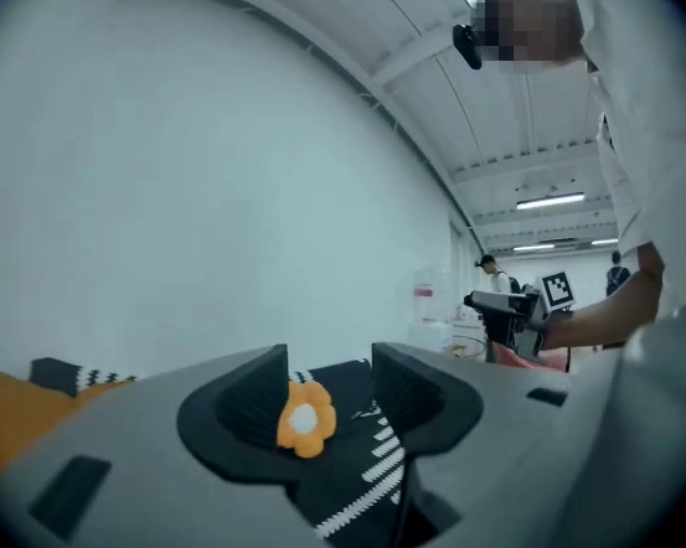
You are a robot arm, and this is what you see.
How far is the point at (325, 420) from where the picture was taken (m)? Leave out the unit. 0.700
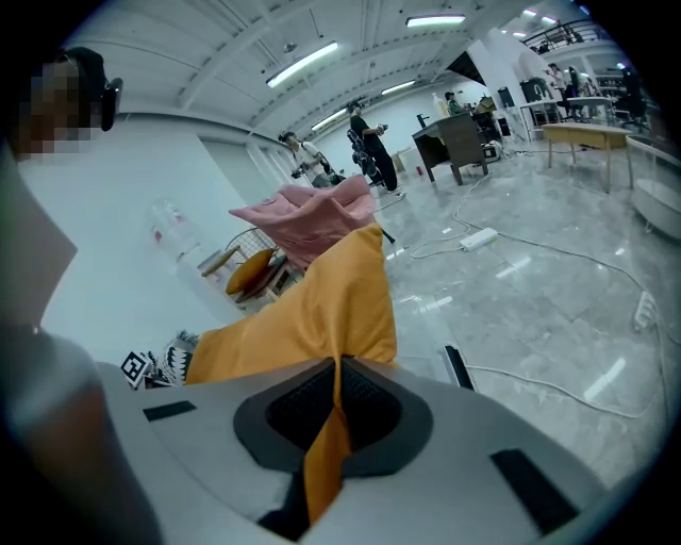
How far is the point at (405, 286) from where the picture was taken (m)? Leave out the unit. 0.816
